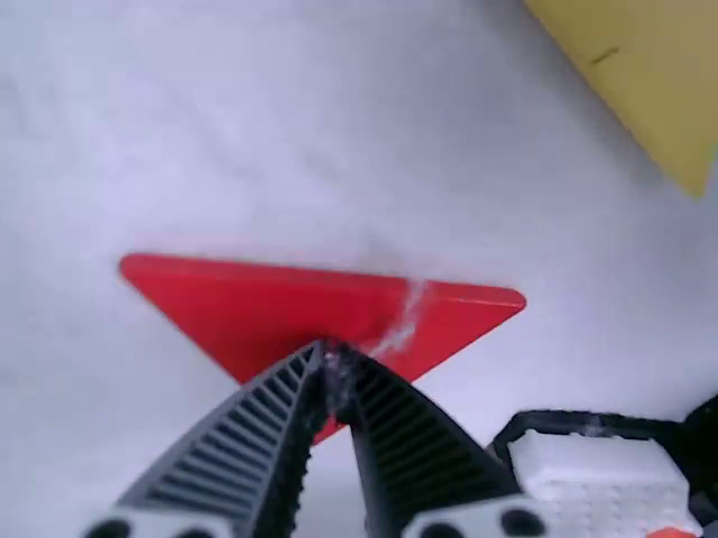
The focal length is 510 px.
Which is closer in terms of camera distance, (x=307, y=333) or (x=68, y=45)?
(x=68, y=45)

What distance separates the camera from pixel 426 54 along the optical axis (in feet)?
0.33

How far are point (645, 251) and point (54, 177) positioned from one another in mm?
139

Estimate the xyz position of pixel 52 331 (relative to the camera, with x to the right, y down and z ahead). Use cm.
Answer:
(-7.6, 1.5, 12.6)

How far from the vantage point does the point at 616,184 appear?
0.12 metres

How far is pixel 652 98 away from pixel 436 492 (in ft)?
0.28

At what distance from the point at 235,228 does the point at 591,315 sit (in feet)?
0.32

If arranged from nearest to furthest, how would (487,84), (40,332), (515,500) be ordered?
(515,500) → (487,84) → (40,332)

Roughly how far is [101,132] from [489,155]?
0.265ft

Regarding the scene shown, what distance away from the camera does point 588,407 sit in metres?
0.16

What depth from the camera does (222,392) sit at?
0.465 ft

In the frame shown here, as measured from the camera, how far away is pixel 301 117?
0.10 meters

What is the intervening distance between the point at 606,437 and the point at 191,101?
156 millimetres

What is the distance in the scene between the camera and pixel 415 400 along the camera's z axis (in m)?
0.11

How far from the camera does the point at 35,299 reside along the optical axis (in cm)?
12.1

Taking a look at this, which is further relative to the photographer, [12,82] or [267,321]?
[267,321]

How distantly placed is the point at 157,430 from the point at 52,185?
77 mm

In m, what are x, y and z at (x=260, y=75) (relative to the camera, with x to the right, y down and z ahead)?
(-0.019, -0.038, 0.099)

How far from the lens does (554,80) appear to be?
10.4 centimetres

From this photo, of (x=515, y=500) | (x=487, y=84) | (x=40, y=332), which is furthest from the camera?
(x=40, y=332)

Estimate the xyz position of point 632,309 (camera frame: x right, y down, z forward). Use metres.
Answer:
(0.075, 0.011, 0.139)

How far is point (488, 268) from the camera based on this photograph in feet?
0.42

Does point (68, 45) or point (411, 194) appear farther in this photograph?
point (411, 194)
